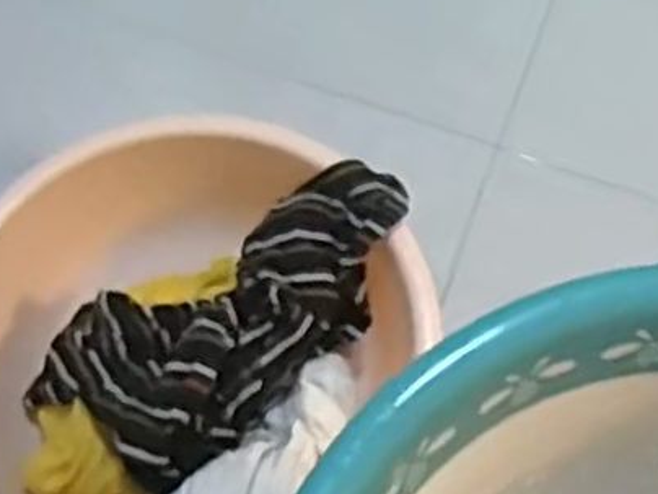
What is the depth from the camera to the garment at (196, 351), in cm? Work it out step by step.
Opposite edges: (102, 433), (395, 177)
Real size across the line of sight ≈ 26.7 cm
Apparent size = √((395 − 102)² + (433 − 177)²) = 389 px
Focal length ≈ 1110 px
Distance from the camera = focal length × real size / apparent size = 1110 × 26.7 / 389 = 76.2 cm
